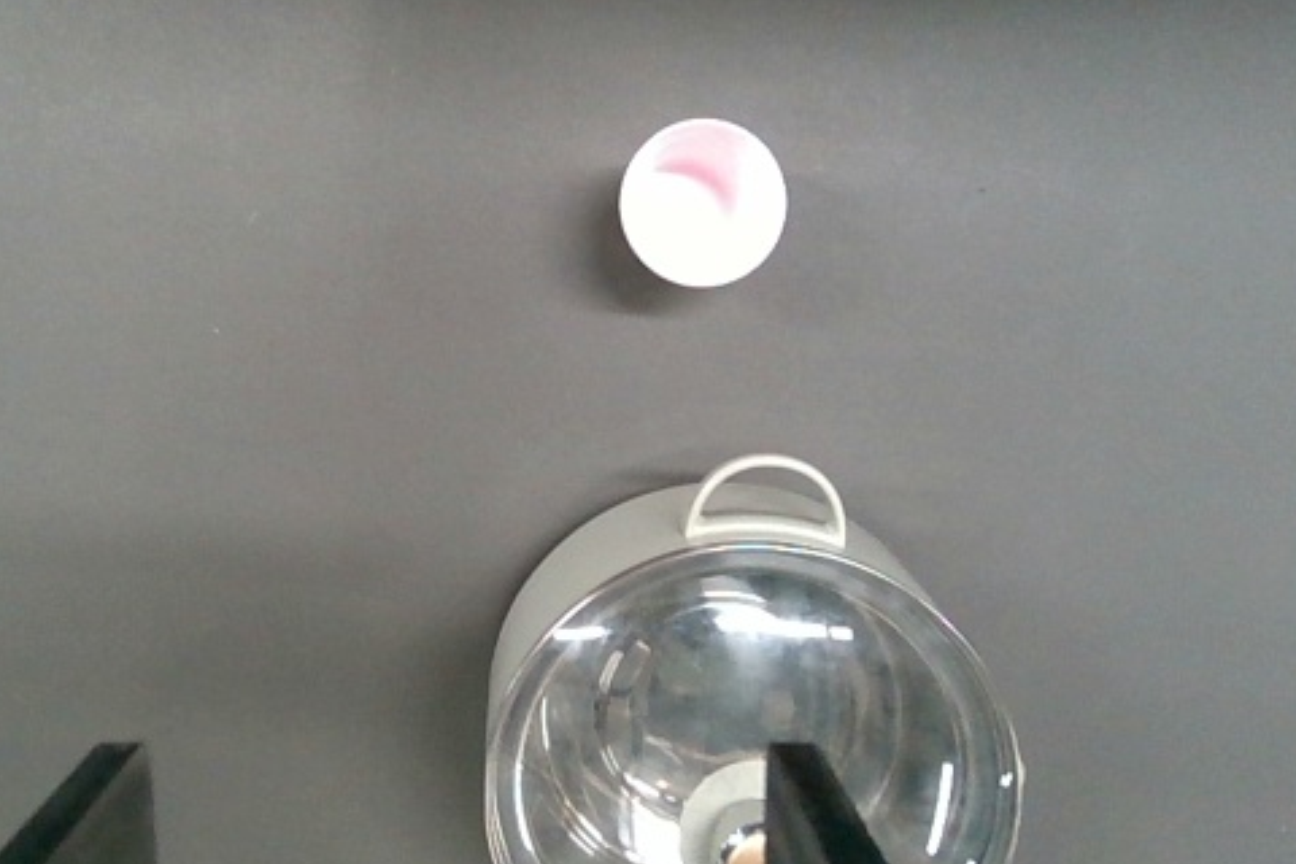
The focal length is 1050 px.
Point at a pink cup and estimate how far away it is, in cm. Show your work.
Position in the image: (703, 206)
Edges: (703, 120), (703, 287)
Size in pixels = 287 - 120 = 167 px
True size ~ 7.9 cm
Depth = focal length * true size / size in pixels = 1050 * 7.9 / 167 = 49.7 cm
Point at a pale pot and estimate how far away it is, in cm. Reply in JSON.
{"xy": [568, 587], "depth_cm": 49.4}
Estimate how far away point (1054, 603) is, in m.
0.584
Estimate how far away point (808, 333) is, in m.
0.570
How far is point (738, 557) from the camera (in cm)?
46.1
